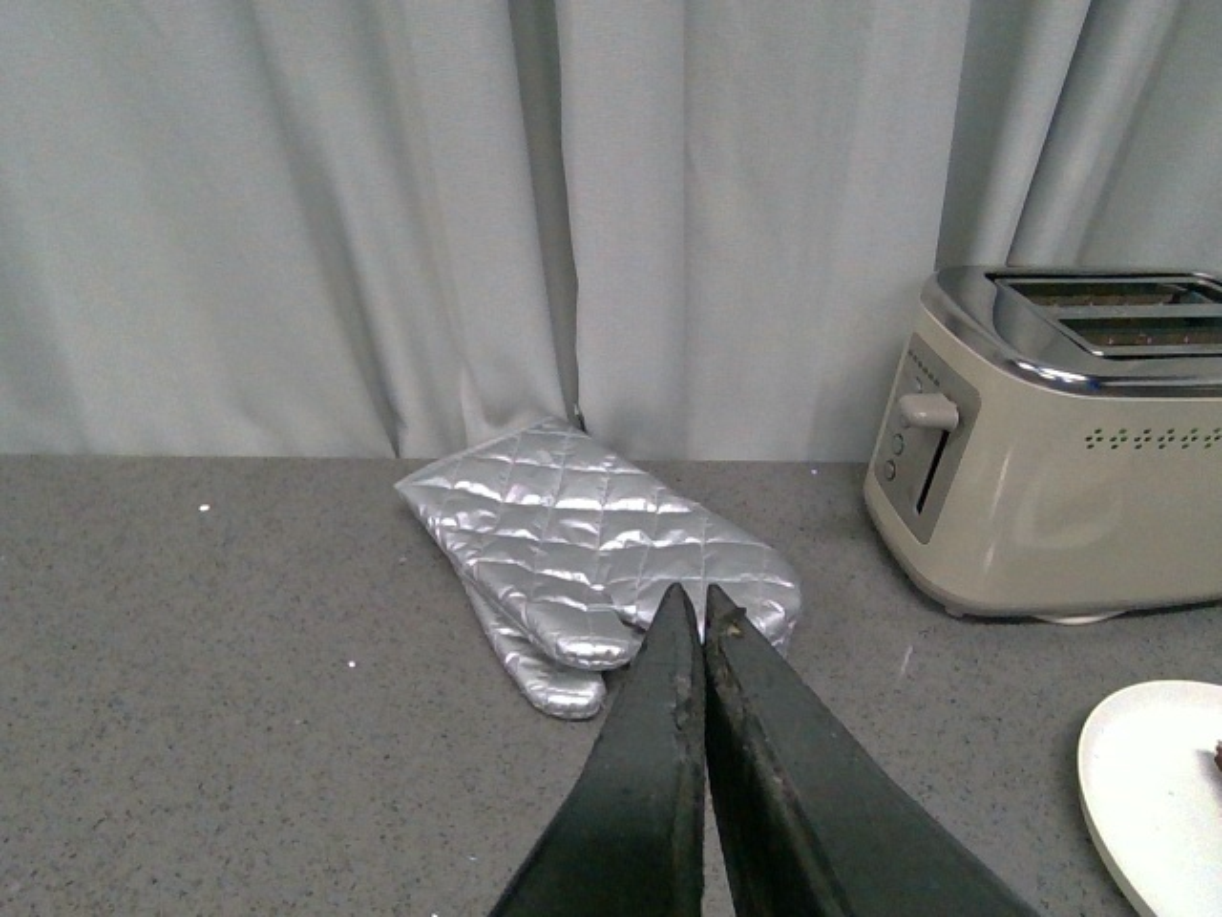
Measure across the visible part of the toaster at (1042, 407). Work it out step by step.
Actual size ≈ 22.7 cm
Endpoints: (1042, 270), (1042, 616)
Apparent size = 616 - 270 = 346 px
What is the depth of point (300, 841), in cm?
35.8
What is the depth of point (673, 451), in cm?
64.0
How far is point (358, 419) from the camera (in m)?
0.615
